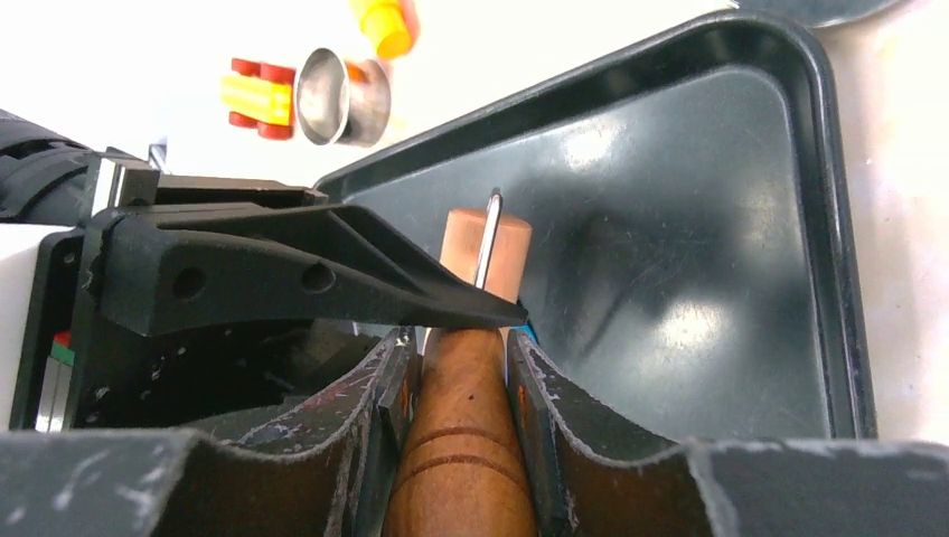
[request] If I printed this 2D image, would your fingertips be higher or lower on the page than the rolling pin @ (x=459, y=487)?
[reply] higher
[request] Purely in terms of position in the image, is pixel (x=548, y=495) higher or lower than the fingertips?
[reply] lower
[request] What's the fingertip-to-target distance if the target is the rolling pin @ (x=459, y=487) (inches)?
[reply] 2.5
